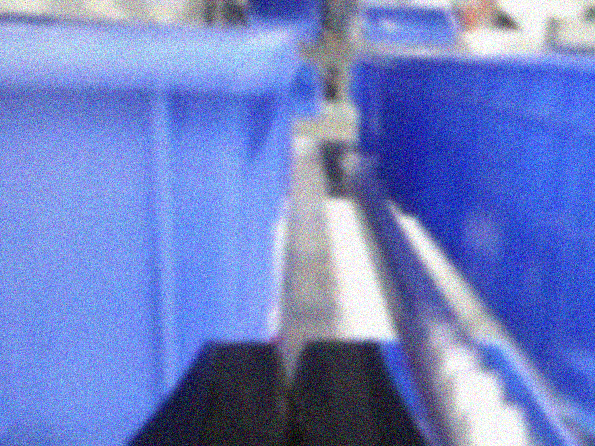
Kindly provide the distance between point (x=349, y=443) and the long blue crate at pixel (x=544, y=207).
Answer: About 11.2 inches.
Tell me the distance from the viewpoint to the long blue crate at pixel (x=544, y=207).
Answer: About 13.5 inches.
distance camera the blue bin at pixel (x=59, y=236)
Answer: About 9.5 inches.
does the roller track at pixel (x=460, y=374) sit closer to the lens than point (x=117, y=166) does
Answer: No.
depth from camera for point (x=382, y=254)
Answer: About 20.3 inches.
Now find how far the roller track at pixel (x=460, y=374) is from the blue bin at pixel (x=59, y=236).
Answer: About 7.0 inches.
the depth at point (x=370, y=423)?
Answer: About 3.5 inches.
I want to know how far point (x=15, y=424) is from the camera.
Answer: About 10.3 inches.
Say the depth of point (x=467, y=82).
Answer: About 18.8 inches.
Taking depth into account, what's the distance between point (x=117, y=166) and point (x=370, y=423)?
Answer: About 6.6 inches.
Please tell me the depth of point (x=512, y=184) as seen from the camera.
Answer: About 15.3 inches.
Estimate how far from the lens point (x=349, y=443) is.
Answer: About 3.3 inches.
